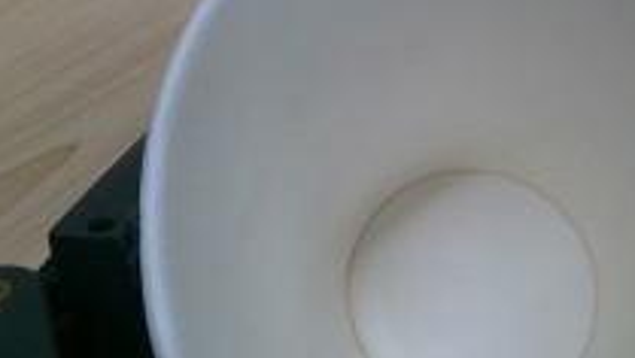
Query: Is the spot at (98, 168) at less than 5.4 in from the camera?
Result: no
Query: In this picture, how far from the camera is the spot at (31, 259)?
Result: The depth is 7.3 in.
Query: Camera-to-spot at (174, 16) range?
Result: 8.4 in.
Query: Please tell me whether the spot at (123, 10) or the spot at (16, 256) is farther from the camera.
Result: The more distant is the spot at (123, 10).
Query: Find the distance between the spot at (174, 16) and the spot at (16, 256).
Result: ~3.3 in
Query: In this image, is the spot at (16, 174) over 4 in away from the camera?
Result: yes
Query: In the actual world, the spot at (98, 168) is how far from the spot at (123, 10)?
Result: Approximately 2.1 in.
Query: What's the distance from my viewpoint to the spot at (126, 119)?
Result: 7.9 in or so.
